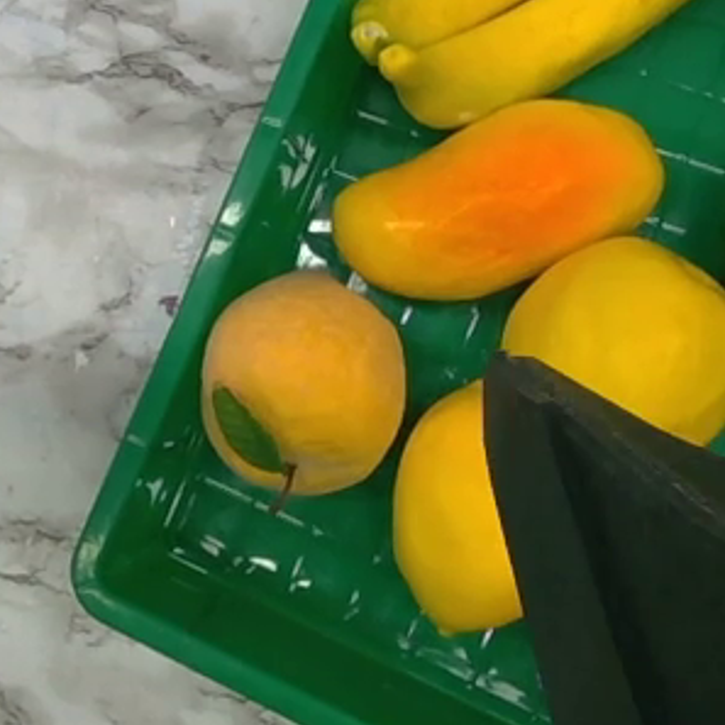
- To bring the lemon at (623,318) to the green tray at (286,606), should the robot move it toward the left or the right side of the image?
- left
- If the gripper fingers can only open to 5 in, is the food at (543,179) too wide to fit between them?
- no
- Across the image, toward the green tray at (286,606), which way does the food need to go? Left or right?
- left
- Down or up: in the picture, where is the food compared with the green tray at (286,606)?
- up
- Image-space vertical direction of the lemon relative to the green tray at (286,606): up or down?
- up
